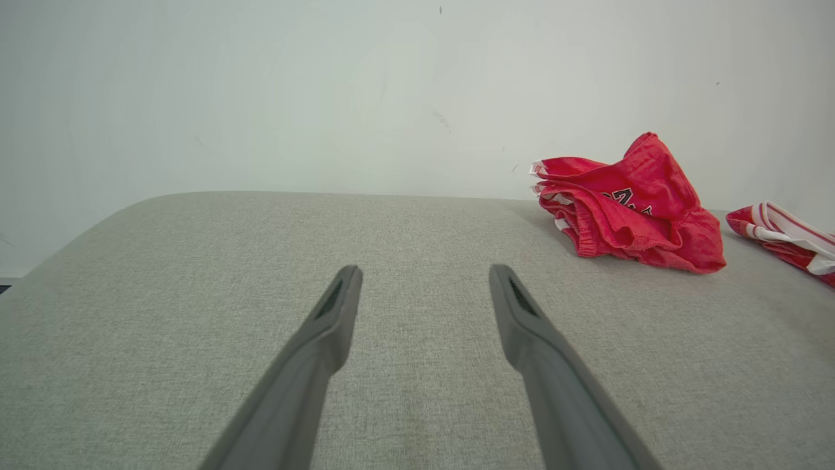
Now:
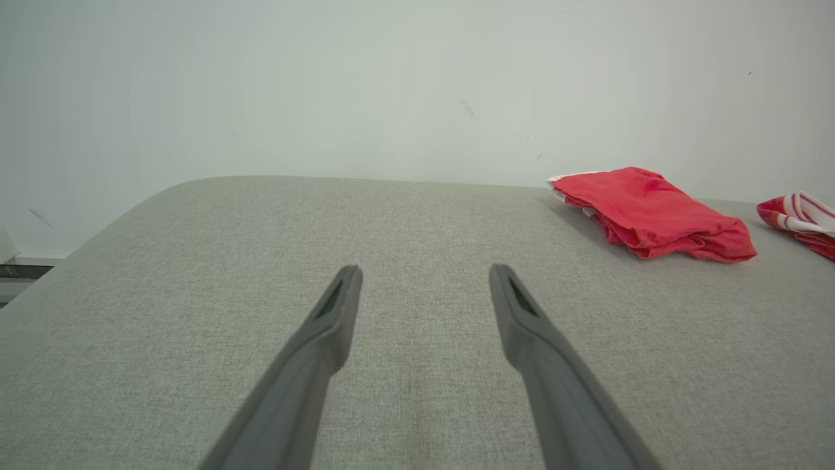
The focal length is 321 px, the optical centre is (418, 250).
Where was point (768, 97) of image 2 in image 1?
[735, 106]
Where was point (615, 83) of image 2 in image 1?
[587, 95]
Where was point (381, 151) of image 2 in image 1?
[356, 163]
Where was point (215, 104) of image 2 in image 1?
[182, 117]
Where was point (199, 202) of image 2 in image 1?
[159, 222]
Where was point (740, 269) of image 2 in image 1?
[709, 282]
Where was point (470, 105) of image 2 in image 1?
[444, 117]
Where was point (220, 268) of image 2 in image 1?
[172, 296]
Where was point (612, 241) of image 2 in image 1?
[583, 253]
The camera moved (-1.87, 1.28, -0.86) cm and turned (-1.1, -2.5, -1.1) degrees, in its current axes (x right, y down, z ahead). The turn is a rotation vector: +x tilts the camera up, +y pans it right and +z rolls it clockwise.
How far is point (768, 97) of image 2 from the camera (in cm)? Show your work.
Match in image 1: (735, 106)
Lens distortion: too large to triangulate
Estimated depth ≈ 62.4 cm
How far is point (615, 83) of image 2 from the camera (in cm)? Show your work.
Match in image 1: (587, 95)
Lens distortion: small
Without the rotation = (587, 95) rotated by (1.1, 2.5, 1.1) degrees = (610, 87)
Shift in x = 610 − 615 = -5 px, too small to triangulate
Estimated depth ≈ 59.5 cm
